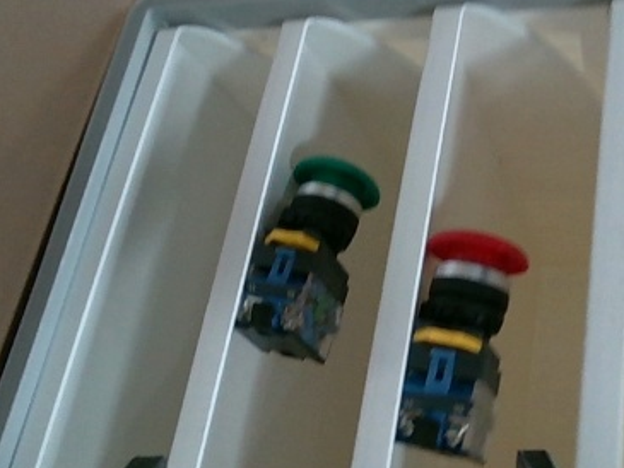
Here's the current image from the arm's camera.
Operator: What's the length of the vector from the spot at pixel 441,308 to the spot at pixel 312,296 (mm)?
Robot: 51 millimeters.
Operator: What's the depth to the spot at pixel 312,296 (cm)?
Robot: 25.1 centimeters.
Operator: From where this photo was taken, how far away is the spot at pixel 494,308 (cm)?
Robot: 22.4 centimeters.
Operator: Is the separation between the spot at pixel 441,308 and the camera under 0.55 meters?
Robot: Yes.
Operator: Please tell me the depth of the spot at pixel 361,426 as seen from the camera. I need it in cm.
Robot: 20.6 centimeters.
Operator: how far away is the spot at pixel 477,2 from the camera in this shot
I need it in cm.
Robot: 25.1 centimeters.
